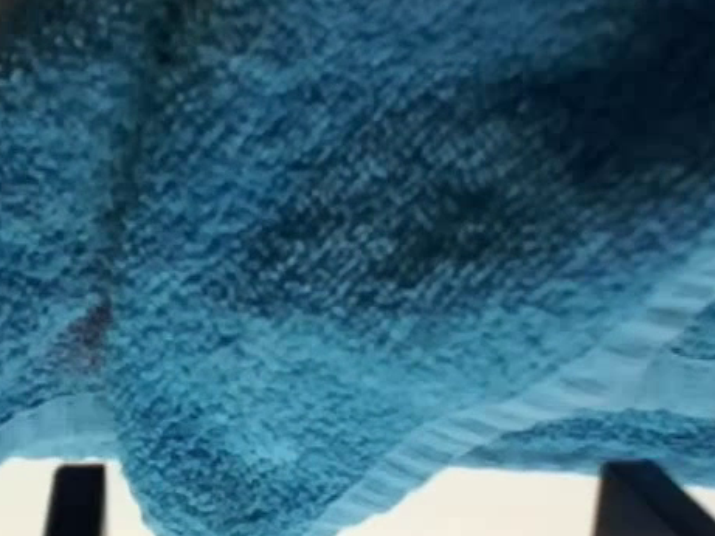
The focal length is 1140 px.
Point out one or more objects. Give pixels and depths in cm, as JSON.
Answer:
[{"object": "blue towel", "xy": [357, 200], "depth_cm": 18.6}]

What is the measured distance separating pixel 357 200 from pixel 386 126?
12 mm

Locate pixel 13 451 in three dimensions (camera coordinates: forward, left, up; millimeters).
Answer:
(213, 67, -36)

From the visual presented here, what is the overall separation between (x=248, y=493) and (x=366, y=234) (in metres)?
0.058

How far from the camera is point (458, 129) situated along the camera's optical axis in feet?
0.605

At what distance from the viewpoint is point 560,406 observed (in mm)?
205

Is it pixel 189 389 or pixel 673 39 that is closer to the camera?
pixel 673 39

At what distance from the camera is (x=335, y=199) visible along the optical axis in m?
0.186

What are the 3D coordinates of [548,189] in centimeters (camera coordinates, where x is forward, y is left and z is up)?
(18.1, -2.8, 1.1)

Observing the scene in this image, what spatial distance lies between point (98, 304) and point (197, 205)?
30mm

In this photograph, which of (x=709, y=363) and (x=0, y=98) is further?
(x=709, y=363)

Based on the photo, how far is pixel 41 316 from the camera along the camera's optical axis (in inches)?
7.64

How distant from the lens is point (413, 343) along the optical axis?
19.2 cm

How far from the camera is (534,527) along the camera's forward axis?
11.28 inches

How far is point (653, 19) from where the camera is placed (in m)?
0.177

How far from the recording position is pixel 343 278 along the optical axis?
7.41 inches

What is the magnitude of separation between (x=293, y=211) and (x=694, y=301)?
6.4cm
